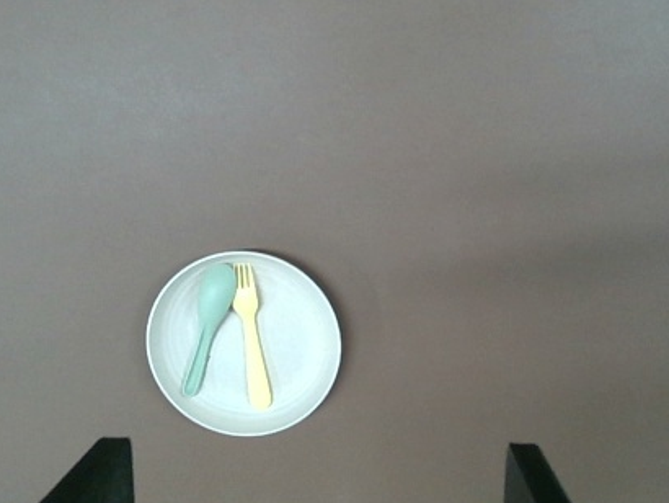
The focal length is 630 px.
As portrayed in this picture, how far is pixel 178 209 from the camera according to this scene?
65.4 cm

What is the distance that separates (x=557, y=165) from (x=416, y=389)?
0.906 feet

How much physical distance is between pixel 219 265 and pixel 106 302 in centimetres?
13.2

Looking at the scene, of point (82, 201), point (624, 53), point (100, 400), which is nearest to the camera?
point (624, 53)

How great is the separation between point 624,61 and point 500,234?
20.8 centimetres

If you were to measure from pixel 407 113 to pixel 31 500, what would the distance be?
1.949 feet

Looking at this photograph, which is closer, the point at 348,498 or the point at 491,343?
the point at 491,343

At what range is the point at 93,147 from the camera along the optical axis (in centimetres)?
64.4

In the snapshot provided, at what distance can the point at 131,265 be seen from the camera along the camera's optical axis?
0.67 m

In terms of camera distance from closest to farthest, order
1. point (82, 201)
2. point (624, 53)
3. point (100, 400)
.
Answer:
point (624, 53)
point (82, 201)
point (100, 400)

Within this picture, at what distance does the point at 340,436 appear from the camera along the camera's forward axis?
0.69 meters

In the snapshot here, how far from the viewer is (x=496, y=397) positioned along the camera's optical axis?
67.7 cm

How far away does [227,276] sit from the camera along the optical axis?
645 mm

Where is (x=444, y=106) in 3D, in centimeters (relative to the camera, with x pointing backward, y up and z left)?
(-62.1, 14.3, -11.0)

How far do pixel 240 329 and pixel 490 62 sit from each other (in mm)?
371

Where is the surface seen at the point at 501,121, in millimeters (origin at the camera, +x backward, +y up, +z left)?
(-621, 129, -167)

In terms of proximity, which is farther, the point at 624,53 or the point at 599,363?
the point at 599,363

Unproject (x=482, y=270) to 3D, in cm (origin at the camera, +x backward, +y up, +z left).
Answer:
(-65.1, -1.9, -15.4)

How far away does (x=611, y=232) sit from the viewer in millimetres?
638

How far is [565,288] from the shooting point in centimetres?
65.1

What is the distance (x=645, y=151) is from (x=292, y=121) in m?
0.36

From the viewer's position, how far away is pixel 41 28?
2.044ft
